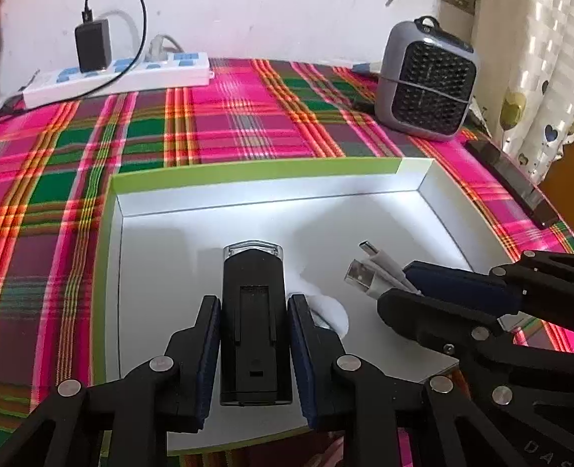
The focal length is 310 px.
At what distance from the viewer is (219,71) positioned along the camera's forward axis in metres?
0.388

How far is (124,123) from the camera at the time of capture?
0.262 meters

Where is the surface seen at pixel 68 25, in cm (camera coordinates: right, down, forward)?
(-32.1, -31.9, 29.8)

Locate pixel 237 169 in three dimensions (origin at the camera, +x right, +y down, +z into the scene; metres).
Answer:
(-0.030, -0.039, 0.183)

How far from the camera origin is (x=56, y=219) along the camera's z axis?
170 mm

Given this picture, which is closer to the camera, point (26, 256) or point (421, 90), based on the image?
point (26, 256)

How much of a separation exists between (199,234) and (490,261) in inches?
8.00

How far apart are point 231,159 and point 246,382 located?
0.617 feet

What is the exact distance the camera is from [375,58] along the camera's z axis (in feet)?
1.639

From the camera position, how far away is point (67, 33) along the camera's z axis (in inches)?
12.01

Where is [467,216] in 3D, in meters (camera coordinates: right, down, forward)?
(0.139, -0.012, 0.206)

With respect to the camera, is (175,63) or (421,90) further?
(175,63)

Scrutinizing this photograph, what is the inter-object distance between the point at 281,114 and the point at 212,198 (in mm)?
166

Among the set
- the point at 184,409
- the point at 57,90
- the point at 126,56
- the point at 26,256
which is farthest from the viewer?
the point at 126,56

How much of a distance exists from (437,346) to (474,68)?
0.320 m

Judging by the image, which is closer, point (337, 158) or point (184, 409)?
point (184, 409)

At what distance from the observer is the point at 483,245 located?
19.3cm

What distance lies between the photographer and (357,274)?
13.7 cm

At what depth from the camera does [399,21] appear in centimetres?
45.1

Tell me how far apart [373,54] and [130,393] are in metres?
0.605

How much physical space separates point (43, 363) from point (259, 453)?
116mm

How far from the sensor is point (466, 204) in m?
0.205

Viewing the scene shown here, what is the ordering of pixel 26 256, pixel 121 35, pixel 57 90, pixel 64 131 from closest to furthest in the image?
pixel 26 256, pixel 64 131, pixel 57 90, pixel 121 35
